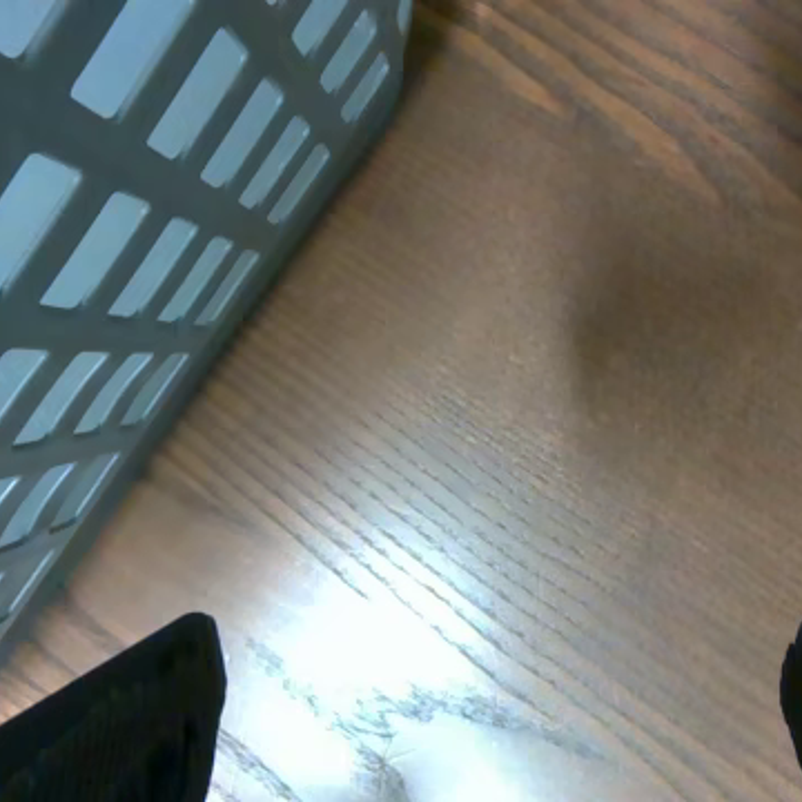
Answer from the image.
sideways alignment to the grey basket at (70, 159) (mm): left 70
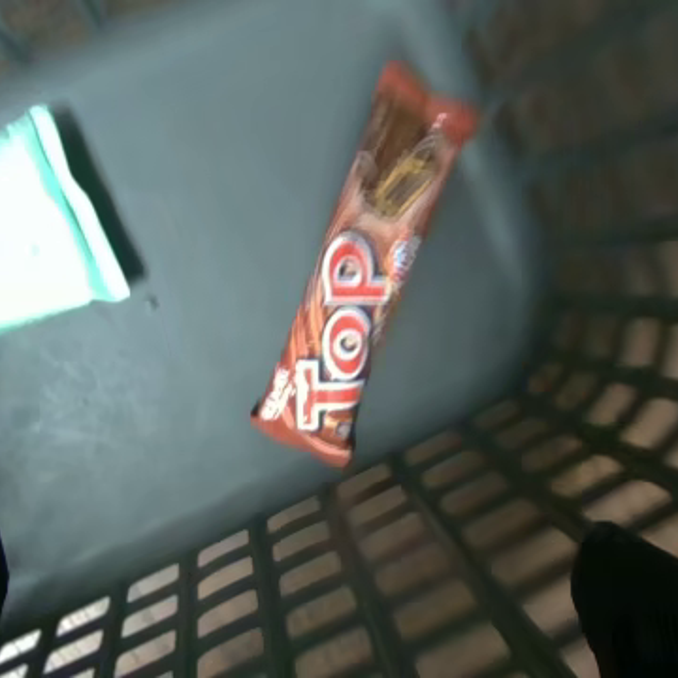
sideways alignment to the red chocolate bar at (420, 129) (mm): right 62
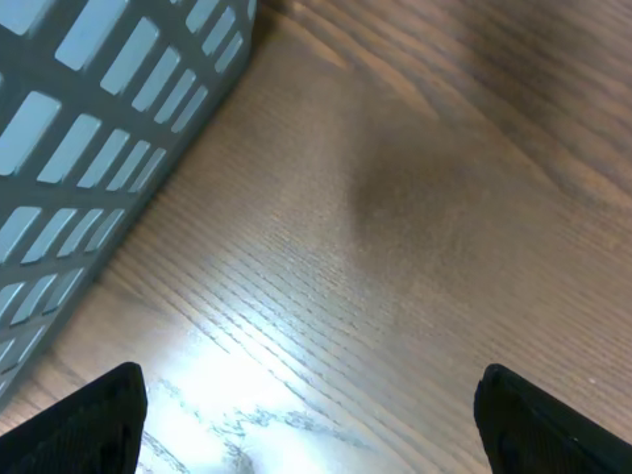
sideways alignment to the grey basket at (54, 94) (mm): left 70
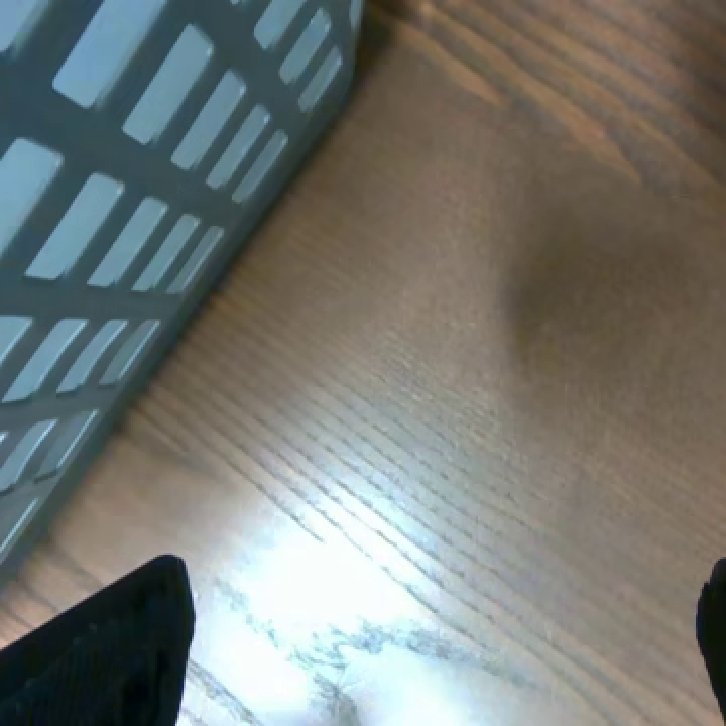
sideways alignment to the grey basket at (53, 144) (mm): left 70
